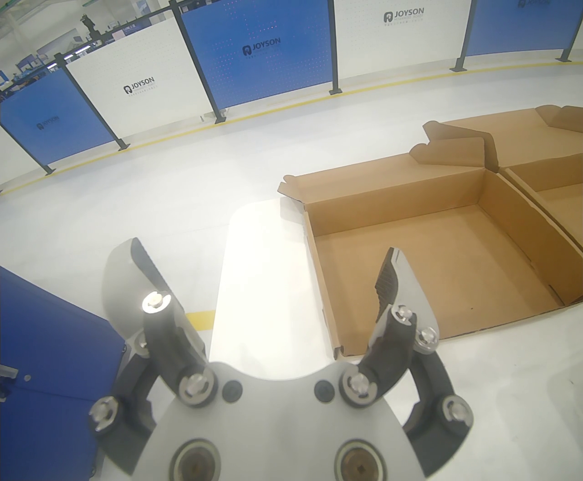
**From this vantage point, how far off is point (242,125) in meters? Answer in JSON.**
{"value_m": 2.42}

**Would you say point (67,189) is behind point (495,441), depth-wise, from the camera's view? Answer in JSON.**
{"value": true}

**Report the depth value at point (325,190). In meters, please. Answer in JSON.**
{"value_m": 0.39}

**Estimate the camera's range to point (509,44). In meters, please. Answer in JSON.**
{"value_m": 2.26}

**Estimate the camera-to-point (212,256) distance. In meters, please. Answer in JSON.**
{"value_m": 1.29}

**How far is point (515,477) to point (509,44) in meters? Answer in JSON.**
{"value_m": 3.92}

